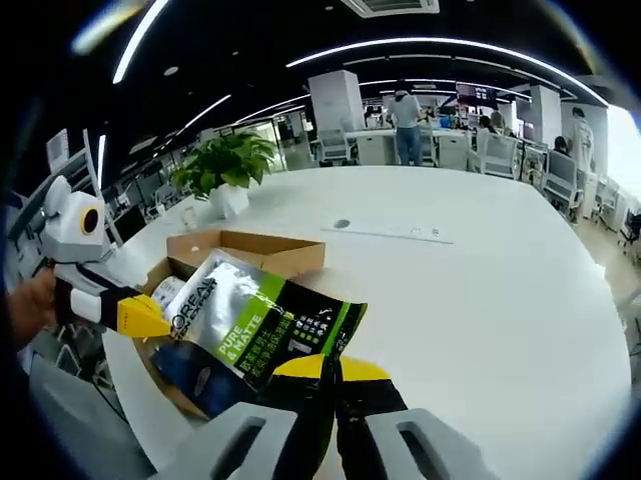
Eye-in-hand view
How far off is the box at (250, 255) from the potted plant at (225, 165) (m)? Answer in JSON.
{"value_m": 0.379}
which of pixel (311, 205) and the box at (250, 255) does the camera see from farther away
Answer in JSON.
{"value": "pixel (311, 205)"}
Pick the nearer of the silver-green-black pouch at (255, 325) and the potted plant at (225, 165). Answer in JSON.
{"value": "silver-green-black pouch"}
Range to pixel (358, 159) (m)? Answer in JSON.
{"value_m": 2.954}
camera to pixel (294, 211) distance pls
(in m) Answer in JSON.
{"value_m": 0.610}
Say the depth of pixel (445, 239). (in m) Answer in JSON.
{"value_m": 0.372}
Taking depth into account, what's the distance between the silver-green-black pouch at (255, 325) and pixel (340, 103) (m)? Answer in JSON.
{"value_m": 5.645}
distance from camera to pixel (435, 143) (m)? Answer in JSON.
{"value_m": 2.380}
